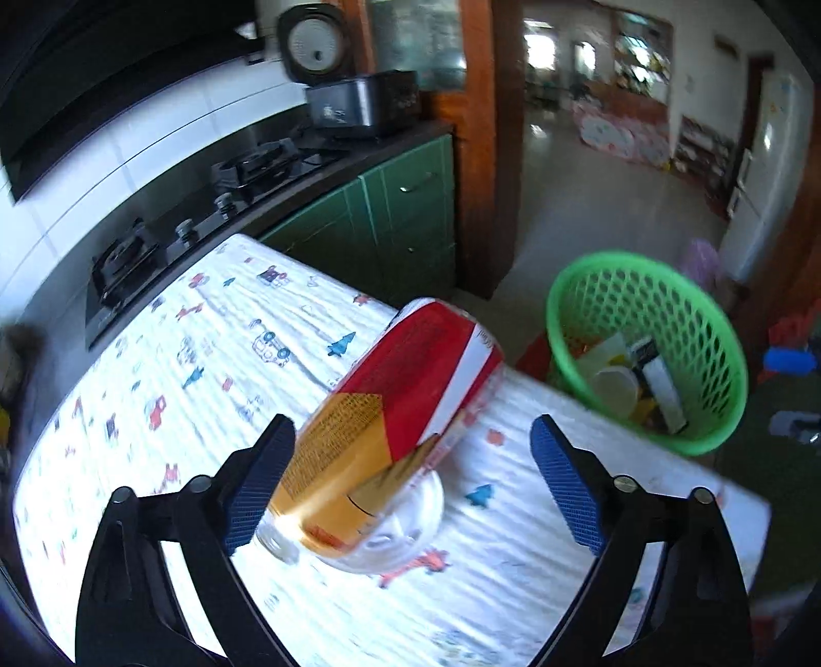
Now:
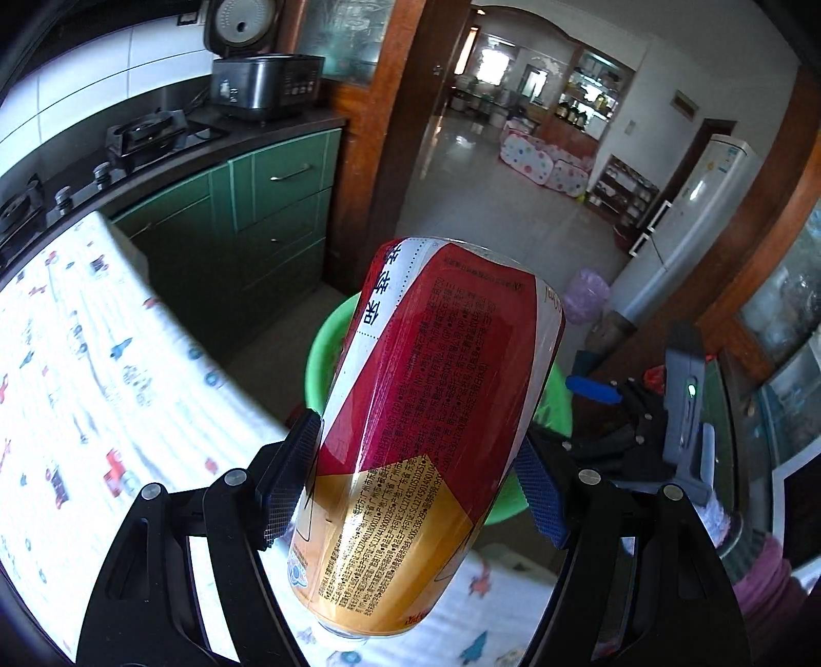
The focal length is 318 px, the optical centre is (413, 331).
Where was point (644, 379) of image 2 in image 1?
[770, 338]
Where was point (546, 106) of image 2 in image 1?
[606, 80]
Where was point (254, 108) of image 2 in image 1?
[367, 125]
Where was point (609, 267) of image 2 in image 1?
[710, 232]
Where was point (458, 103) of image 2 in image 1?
[526, 94]
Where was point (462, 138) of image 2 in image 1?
[538, 129]
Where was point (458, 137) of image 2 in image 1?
[534, 128]
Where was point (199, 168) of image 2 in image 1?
[333, 185]
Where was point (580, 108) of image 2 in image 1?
[638, 74]
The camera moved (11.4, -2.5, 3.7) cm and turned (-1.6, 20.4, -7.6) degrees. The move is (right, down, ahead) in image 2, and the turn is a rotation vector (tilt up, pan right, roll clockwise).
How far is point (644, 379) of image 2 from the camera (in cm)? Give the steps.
Same point in image 1: (770, 338)
Lens distortion: too large to triangulate
Depth by eye ≈ 82.3 cm
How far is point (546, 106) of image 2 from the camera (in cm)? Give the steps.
Same point in image 1: (606, 80)
Lens distortion: too large to triangulate
Depth by eye ≈ 353.1 cm
